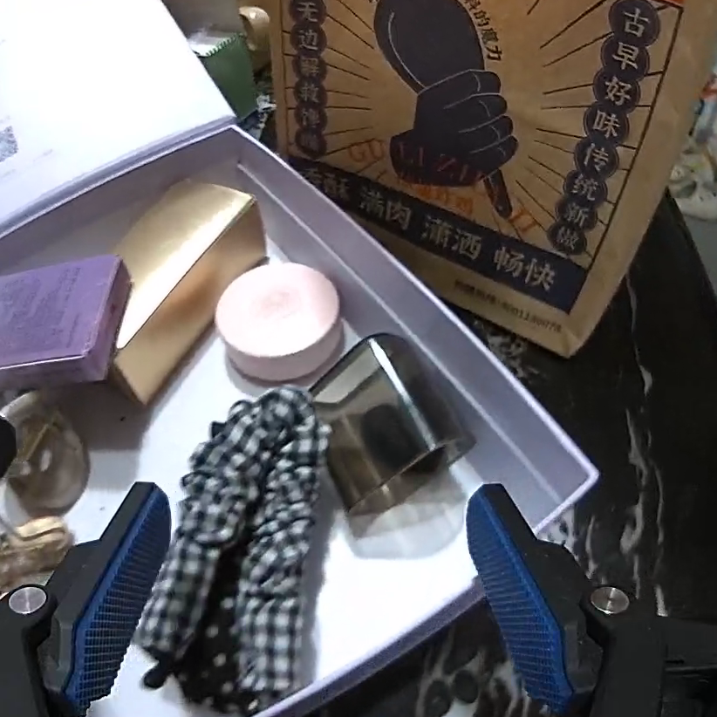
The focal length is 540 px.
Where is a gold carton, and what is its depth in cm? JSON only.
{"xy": [191, 267], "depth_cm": 20.8}
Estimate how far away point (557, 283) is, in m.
0.191
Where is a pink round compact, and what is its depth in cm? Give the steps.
Location: (283, 319)
Endpoints: (215, 323), (344, 323)
Apparent span = 344 - 215 = 129 px
True span ≈ 5.1 cm
Distance from the camera = focal length * true span / apparent span = 540 * 5.1 / 129 = 21.3 cm
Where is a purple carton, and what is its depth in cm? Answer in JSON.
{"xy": [25, 319], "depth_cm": 17.5}
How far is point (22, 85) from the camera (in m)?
0.223
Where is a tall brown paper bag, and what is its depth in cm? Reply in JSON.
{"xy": [505, 58], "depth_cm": 14.4}
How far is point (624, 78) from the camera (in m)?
0.124
